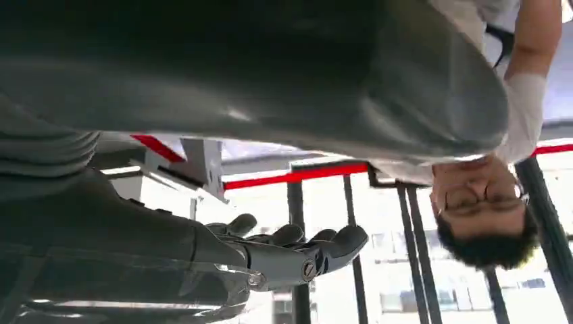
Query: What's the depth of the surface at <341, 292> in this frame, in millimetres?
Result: Somewhere near 2849mm.
